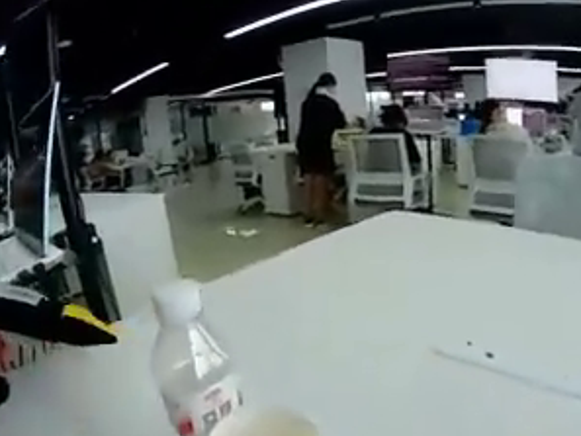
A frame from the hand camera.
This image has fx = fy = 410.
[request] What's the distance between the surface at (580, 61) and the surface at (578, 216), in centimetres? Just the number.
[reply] 486
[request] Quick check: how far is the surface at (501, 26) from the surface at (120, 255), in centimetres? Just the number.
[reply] 559
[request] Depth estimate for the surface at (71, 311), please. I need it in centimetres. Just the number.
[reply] 28
